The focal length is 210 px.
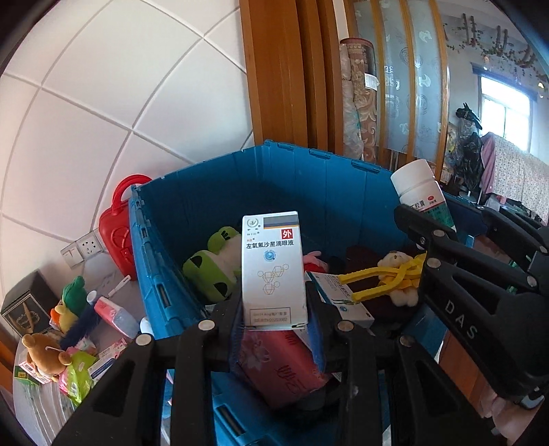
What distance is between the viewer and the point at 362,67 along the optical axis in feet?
2.669

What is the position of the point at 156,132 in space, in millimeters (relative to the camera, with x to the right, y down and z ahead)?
(-378, -324, 558)

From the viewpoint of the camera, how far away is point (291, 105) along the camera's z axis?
2.267ft

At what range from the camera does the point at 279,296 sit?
0.094m

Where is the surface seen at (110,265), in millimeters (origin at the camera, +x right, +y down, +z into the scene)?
(-591, 123, 595)

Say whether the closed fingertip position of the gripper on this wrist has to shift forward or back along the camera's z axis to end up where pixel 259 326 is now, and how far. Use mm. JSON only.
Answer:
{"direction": "back", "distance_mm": 39}

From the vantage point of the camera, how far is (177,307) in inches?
5.65

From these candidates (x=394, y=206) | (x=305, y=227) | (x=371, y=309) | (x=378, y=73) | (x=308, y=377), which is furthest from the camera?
(x=378, y=73)

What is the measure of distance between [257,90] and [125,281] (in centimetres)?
73.4

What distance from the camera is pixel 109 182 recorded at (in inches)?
20.21

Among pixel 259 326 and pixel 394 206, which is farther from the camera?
pixel 394 206

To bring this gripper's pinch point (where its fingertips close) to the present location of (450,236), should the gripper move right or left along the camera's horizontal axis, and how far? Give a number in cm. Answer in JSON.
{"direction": "right", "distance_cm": 9.3}

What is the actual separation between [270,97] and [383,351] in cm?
79.2

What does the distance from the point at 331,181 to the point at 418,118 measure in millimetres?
1097

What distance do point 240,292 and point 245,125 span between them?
808 millimetres

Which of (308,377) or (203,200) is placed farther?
(203,200)

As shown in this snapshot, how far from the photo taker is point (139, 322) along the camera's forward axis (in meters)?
0.426

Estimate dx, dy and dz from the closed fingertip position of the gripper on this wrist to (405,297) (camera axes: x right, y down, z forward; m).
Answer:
(0.189, 0.059, 0.117)

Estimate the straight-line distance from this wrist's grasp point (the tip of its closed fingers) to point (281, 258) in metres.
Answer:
0.037

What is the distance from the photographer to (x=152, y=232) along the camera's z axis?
247 millimetres

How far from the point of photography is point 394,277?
0.271m

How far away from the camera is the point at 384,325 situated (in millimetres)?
252

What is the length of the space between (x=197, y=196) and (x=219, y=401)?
0.502m

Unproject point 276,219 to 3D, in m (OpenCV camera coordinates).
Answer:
(0.002, -0.006, 0.110)

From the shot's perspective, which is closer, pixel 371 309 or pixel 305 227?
pixel 371 309

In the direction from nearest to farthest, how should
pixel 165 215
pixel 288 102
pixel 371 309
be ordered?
pixel 371 309 → pixel 165 215 → pixel 288 102

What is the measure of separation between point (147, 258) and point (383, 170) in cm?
38.1
